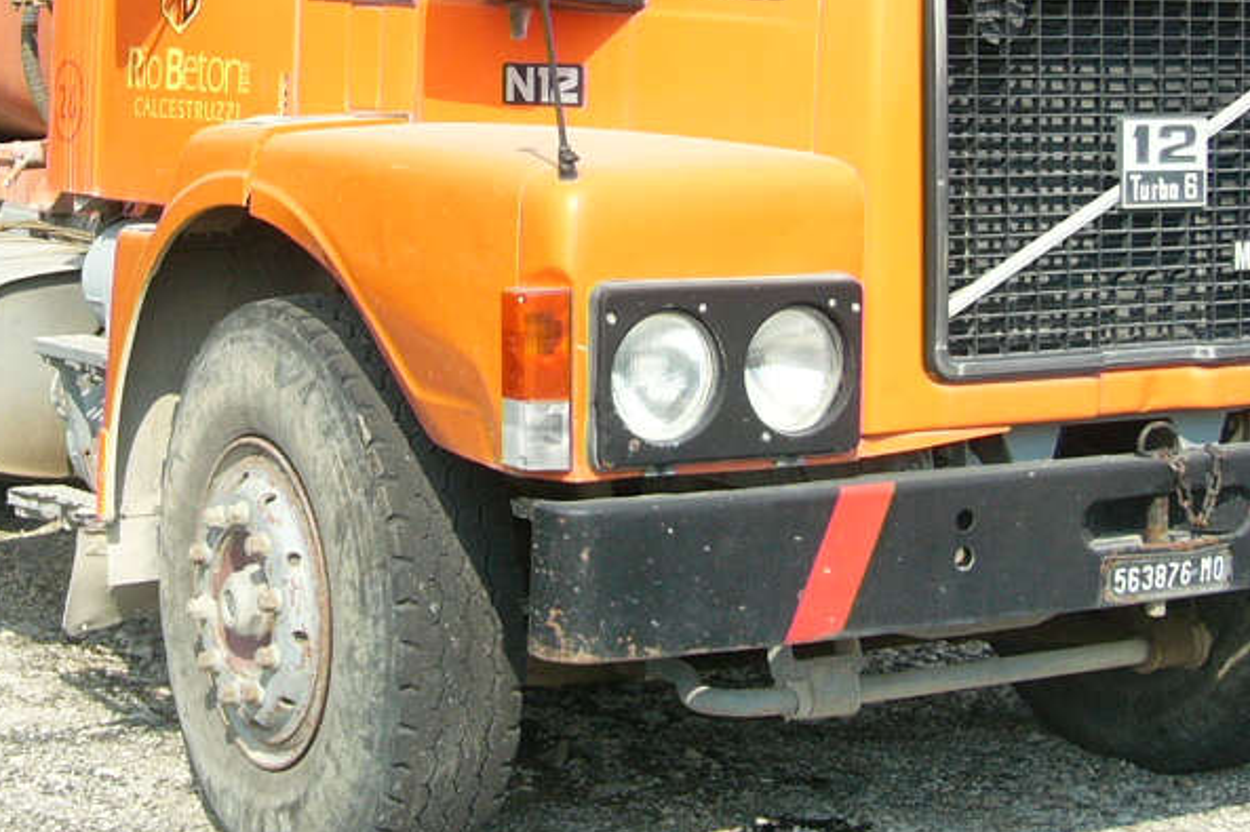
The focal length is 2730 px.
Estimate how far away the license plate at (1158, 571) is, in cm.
456.7
